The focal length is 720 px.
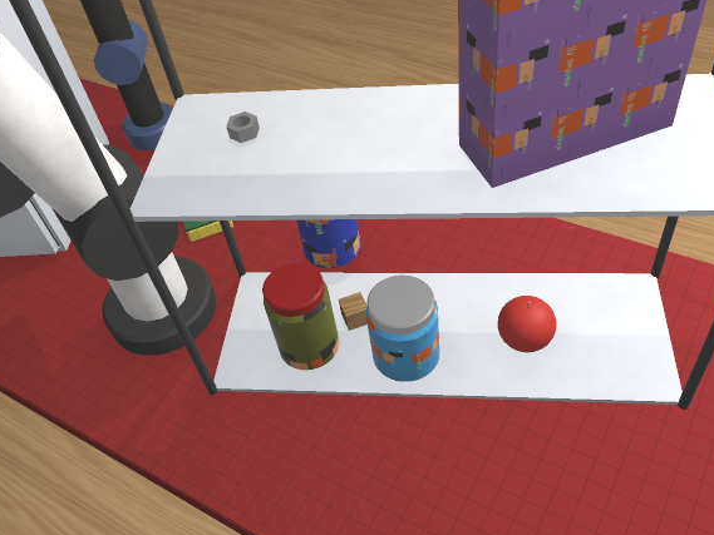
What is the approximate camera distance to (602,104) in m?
0.56

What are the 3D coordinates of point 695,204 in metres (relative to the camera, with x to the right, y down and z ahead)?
(0.255, -0.047, 0.544)

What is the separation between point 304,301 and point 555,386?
28.3 centimetres

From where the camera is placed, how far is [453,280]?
0.88 meters

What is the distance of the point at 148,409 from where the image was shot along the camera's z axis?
2.661 ft

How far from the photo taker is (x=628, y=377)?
76.4cm

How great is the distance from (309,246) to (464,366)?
0.805ft

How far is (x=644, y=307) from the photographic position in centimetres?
82.1

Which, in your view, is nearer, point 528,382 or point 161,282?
point 161,282

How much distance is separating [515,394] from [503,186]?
0.28m

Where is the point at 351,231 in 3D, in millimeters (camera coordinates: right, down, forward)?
(-6, -45, 887)

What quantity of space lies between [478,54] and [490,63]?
1.7 cm

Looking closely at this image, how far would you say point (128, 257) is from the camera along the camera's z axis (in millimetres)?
746

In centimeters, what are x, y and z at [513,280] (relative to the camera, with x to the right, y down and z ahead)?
(18.9, 1.5, 86.8)

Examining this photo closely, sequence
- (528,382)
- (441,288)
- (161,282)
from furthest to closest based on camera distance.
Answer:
1. (441,288)
2. (528,382)
3. (161,282)

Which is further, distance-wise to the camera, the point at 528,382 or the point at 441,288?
the point at 441,288

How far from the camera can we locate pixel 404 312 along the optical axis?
725 mm

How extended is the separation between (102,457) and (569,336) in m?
1.24

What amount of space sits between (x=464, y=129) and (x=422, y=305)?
0.674 feet

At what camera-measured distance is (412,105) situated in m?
0.66

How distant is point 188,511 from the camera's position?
154.8cm

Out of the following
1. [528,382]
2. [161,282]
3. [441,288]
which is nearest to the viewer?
[161,282]
